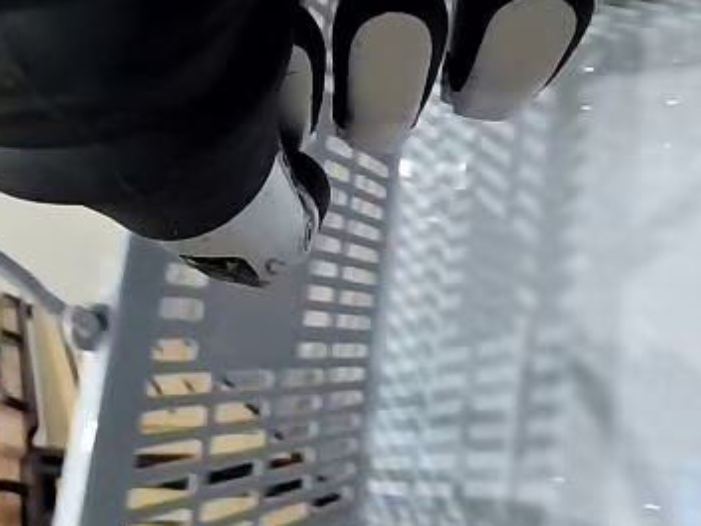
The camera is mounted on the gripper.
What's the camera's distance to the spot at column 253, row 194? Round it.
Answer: It's roughly 8 cm from the lens.
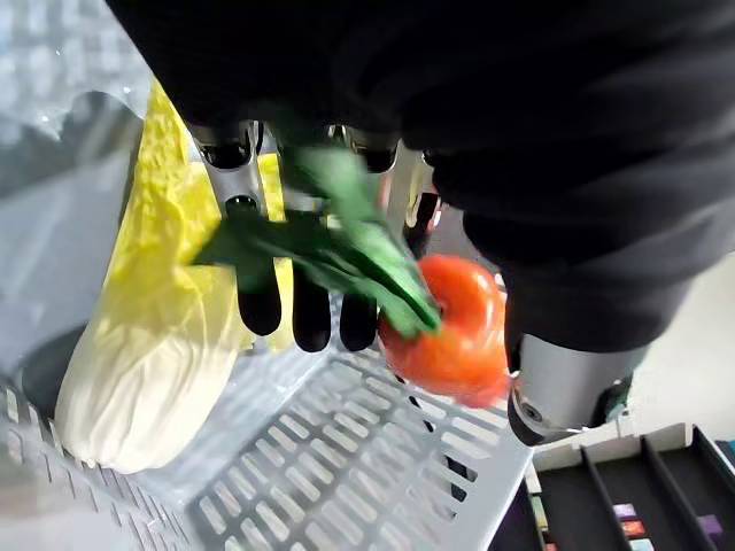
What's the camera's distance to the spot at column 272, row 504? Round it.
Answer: It's roughly 26 cm from the lens.
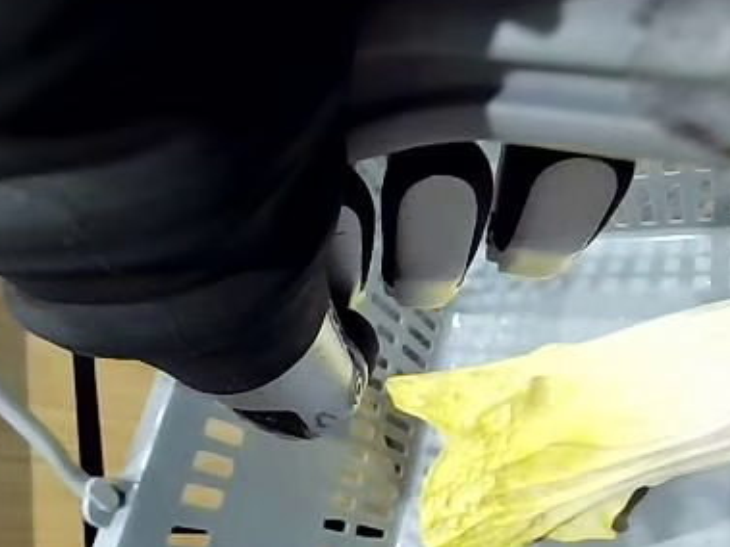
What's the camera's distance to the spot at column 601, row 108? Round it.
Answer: It's roughly 7 cm from the lens.
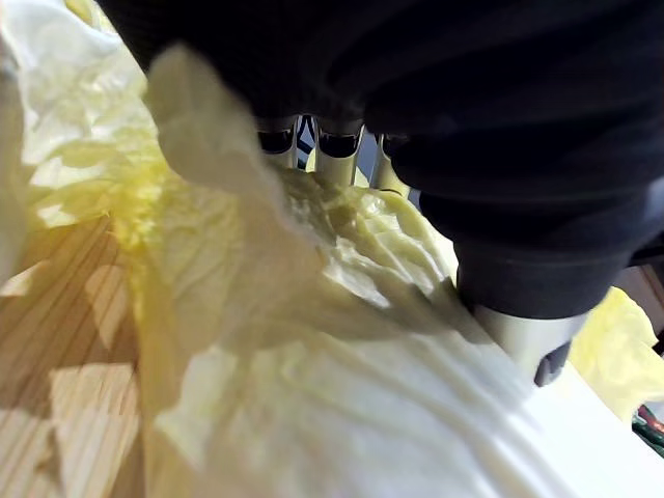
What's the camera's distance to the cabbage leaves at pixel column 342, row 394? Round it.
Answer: It's roughly 8 cm from the lens.
